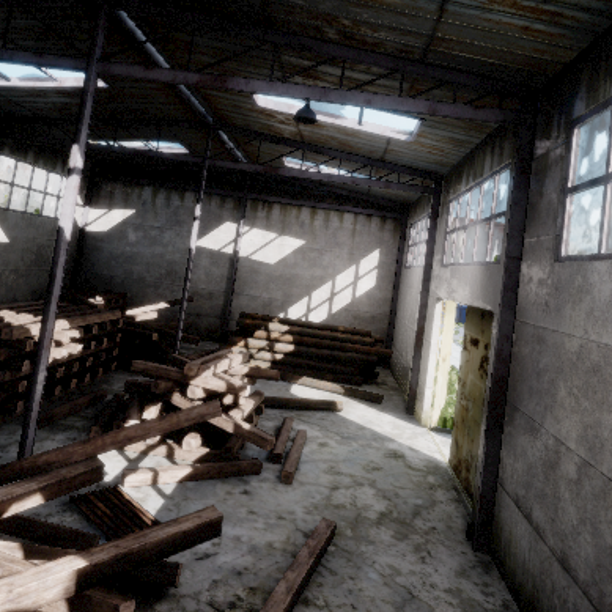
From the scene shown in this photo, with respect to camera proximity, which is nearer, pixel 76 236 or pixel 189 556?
pixel 189 556

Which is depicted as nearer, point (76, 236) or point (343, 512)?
point (343, 512)

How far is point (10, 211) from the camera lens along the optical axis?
64.1 feet

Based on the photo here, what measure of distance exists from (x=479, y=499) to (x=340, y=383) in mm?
11329

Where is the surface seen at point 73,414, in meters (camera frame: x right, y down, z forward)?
(-5.55, 2.47, 12.67)

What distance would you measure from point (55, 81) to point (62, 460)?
11560mm

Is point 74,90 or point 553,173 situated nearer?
point 553,173

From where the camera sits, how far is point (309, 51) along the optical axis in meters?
8.45

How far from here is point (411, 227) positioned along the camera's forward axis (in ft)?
75.1

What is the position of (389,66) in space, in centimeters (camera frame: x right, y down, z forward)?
(148, -427, 838)

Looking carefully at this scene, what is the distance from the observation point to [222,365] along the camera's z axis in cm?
1168

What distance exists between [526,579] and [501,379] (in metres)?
2.78

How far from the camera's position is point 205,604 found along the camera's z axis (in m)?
6.80

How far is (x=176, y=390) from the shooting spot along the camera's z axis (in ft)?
37.0

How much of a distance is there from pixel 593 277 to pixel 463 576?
4.95 metres

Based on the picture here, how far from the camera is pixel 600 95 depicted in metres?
6.15

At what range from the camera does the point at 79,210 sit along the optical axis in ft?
80.6

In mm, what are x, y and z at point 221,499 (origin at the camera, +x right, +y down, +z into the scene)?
(-1484, 3300, 9503)

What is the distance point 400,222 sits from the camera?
2418 cm

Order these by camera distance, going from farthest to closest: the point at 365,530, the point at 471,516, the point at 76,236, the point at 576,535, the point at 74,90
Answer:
the point at 76,236 → the point at 74,90 → the point at 471,516 → the point at 365,530 → the point at 576,535

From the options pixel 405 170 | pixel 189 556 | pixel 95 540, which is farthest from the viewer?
pixel 405 170

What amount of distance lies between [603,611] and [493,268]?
5941 millimetres

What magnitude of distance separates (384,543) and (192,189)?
64.6 ft
